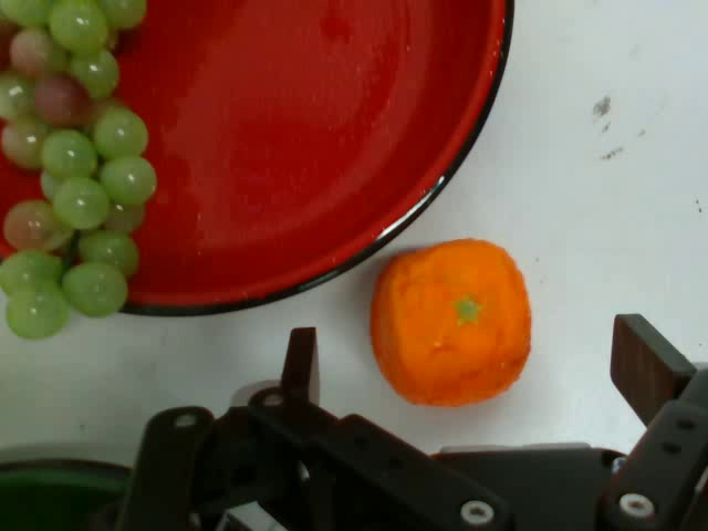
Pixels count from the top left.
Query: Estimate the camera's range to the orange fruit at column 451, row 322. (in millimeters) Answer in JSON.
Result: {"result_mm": 212}
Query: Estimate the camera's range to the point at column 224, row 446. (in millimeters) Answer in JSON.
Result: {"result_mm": 129}
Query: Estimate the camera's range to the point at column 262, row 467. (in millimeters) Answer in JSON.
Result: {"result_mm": 131}
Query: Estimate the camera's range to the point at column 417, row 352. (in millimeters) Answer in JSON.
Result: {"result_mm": 212}
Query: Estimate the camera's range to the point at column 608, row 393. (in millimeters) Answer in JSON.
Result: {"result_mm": 253}
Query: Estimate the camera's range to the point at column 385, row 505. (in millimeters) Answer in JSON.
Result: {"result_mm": 101}
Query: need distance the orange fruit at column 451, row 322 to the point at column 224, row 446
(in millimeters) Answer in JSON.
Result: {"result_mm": 101}
